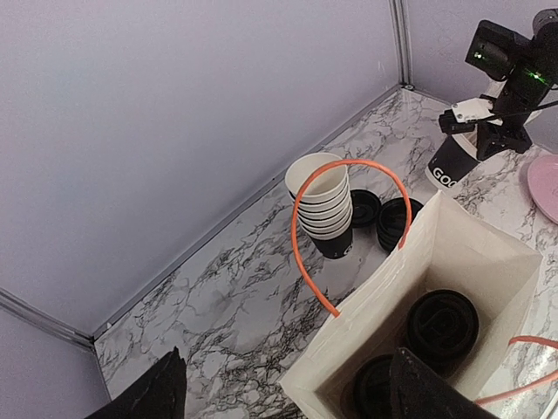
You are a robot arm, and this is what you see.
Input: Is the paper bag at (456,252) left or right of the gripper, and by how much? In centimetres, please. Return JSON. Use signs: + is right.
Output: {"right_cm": 17.6}
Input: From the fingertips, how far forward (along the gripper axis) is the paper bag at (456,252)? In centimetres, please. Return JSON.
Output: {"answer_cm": 16.5}
